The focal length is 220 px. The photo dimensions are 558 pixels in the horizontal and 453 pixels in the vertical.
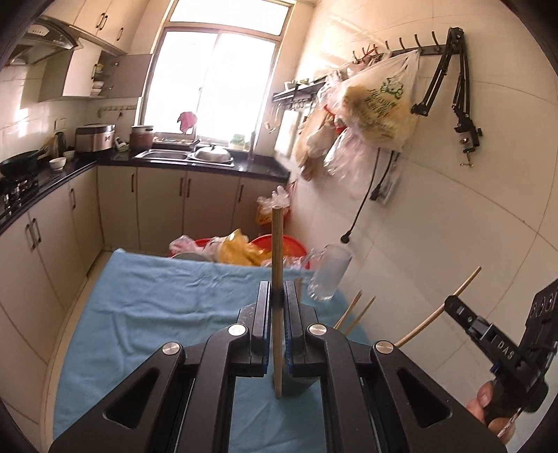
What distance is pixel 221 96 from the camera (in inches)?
63.35

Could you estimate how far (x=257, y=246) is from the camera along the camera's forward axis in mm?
1047

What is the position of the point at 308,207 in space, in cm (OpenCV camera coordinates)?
(16.9, -13.7, 116.9)

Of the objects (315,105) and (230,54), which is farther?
(230,54)

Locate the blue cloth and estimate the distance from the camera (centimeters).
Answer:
(156, 299), 43.2 centimeters

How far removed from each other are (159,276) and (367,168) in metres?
0.734

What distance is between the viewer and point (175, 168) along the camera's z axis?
126.4 cm

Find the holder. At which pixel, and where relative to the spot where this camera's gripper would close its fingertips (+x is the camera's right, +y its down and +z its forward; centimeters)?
[296,381], offset (3.0, 20.2, 14.9)

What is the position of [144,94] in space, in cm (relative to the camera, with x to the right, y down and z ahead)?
(-119.8, -124.2, 135.5)

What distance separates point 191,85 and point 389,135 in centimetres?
181.2

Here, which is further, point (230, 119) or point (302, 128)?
point (230, 119)

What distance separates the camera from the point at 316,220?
1.064 metres

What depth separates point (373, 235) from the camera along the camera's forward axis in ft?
2.220

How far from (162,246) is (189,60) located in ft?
5.510

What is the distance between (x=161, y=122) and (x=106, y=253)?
1.261m

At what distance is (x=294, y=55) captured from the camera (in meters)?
1.467

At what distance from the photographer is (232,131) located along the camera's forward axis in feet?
5.864

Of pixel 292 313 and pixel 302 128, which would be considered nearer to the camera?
pixel 292 313

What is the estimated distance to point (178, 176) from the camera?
1.298 m
